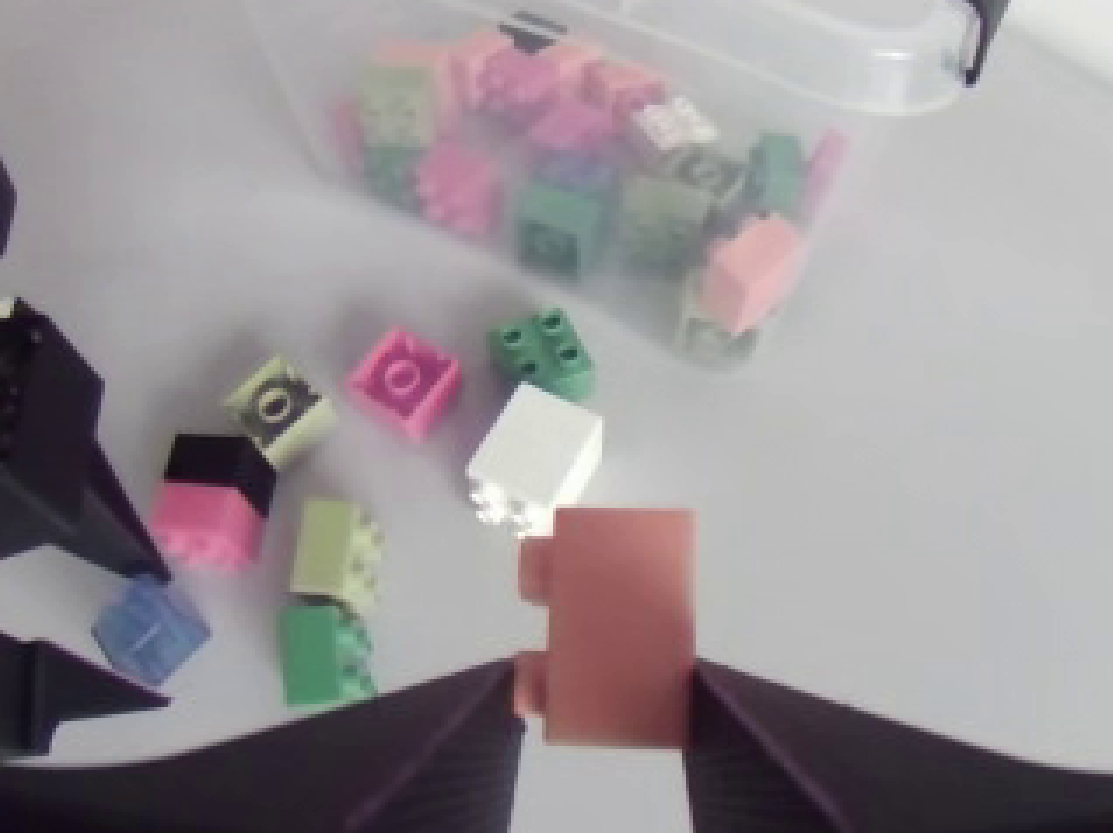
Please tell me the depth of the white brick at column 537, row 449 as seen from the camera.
26.3 centimeters
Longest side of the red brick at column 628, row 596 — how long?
3.1 centimeters
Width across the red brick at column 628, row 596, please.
1.9 centimeters
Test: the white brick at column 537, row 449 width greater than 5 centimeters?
no
